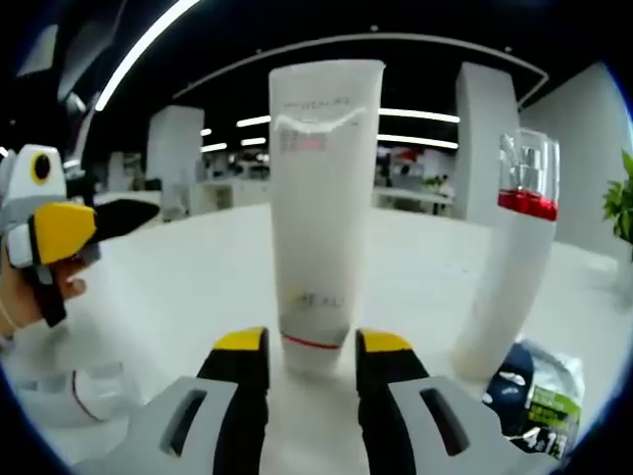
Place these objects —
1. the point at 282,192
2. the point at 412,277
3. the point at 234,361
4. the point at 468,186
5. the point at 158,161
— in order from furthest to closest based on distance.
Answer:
the point at 158,161
the point at 468,186
the point at 412,277
the point at 282,192
the point at 234,361

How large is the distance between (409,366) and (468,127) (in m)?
2.908

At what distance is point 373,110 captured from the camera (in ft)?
0.259

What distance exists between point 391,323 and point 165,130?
15.602ft

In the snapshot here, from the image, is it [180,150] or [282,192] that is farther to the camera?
[180,150]

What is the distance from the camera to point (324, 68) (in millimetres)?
73

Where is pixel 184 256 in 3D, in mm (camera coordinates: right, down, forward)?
(-219, 33, 312)

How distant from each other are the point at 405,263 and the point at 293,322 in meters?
0.300

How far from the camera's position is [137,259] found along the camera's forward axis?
0.270 metres

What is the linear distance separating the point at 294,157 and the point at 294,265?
0.048 m

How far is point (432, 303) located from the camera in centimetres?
22.2

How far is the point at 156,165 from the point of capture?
325.4cm

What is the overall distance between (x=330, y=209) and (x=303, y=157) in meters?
0.025

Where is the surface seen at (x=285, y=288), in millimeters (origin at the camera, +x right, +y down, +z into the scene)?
(-15, 25, 105)

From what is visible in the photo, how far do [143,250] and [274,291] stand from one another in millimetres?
288

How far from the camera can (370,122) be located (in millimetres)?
81

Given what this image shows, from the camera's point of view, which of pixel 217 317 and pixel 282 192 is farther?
pixel 217 317

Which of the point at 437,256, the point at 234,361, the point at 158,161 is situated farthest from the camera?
the point at 158,161

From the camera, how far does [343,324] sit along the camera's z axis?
0.344 ft

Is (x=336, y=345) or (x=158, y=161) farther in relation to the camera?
(x=158, y=161)

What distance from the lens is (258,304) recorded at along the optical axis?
210 millimetres

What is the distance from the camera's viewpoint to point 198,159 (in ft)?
12.523

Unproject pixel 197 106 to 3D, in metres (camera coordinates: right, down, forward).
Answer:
(-2.520, -2.773, 3.481)
